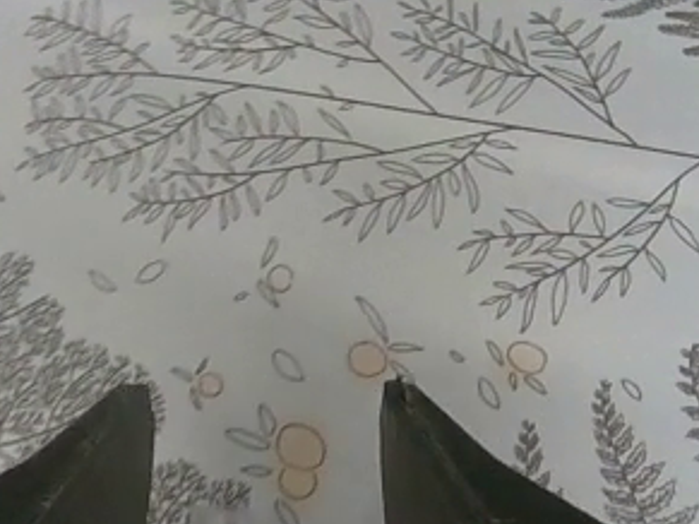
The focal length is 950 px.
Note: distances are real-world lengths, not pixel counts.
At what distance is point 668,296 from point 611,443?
0.033 m

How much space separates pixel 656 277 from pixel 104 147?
0.418ft

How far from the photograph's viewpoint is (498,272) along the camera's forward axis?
20.7cm

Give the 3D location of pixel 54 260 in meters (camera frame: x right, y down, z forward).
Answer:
(-0.070, 0.000, 0.219)

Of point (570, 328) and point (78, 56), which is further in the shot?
point (78, 56)

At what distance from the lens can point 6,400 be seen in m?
0.215

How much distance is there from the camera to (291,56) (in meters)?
0.220

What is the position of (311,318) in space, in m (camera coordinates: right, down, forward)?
(-0.009, 0.013, 0.210)

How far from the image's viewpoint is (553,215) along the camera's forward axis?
208mm

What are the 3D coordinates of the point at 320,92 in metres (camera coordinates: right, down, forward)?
(-0.007, -0.039, 0.217)

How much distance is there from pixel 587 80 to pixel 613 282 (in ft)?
0.146

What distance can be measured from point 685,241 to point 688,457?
4.5 centimetres

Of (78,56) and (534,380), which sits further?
(78,56)

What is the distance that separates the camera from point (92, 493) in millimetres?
101

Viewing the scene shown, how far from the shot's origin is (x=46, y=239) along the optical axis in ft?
0.721

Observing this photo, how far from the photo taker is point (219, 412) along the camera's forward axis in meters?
0.209

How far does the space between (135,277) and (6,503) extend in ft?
0.415

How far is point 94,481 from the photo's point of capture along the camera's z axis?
10.4 centimetres

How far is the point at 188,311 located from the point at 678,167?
11.1 centimetres

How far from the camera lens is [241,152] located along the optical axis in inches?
8.56
